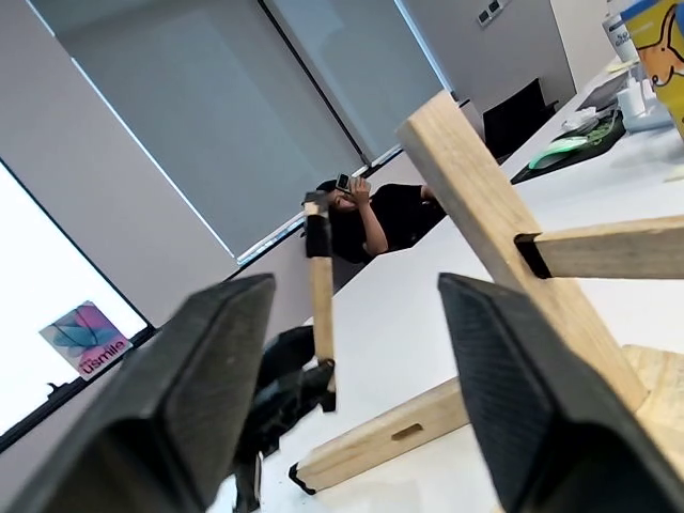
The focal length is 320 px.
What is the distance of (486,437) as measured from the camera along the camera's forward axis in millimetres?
73

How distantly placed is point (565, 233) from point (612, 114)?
0.82 meters

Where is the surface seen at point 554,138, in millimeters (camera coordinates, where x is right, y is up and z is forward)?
(577, 376, 903)

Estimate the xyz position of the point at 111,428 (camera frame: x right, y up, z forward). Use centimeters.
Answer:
(-3.5, -2.3, 4.8)

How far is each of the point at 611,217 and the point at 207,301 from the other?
513 millimetres

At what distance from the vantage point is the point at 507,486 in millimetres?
65

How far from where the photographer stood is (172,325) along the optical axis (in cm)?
6.8

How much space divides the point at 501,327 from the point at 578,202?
568mm

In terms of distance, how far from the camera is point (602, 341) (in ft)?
0.61

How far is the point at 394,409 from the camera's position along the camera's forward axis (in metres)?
0.30

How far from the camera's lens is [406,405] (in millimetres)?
294

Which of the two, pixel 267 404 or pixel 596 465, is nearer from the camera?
pixel 596 465

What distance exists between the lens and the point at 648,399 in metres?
0.19

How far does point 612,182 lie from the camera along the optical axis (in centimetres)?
49.4

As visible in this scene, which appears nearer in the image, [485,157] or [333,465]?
[485,157]

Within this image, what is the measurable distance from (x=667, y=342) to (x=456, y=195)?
0.20m

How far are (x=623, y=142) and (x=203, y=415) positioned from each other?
2.642 ft

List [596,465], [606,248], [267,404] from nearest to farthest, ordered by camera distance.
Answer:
[596,465], [606,248], [267,404]

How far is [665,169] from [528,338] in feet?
1.84

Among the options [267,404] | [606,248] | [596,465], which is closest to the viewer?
[596,465]

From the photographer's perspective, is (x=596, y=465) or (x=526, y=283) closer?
(x=596, y=465)

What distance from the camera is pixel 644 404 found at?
18.6 cm

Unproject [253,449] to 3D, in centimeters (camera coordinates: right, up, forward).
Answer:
(-5.7, -10.9, 20.1)
